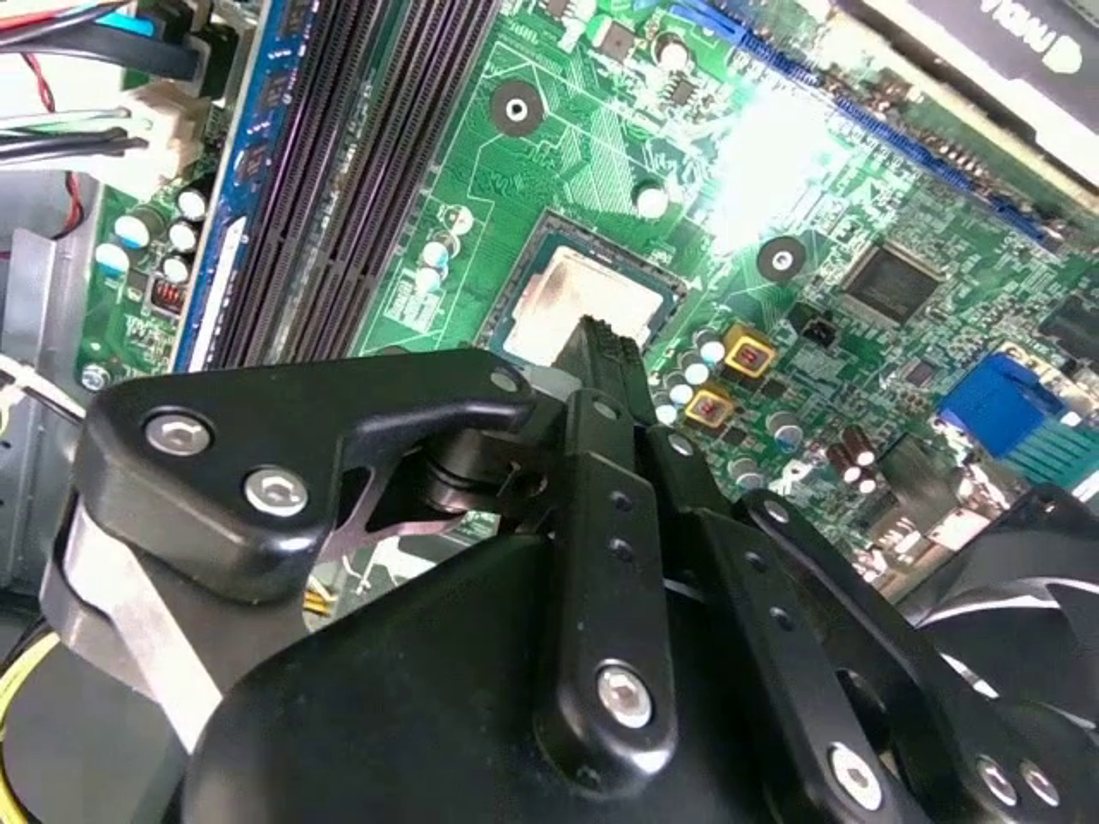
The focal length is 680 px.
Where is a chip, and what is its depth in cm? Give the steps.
Position in the image: (886, 284)
Edge pixels: (871, 314), (909, 259)
Span in the image = √((909 - 871)² + (314 - 259)²) = 67 px
True span ≈ 1.6 cm
Depth = focal length × true span / span in the image = 680 × 1.6 / 67 = 16.2 cm
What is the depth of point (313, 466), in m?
0.077
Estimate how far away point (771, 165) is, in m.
0.160
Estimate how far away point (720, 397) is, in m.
0.185
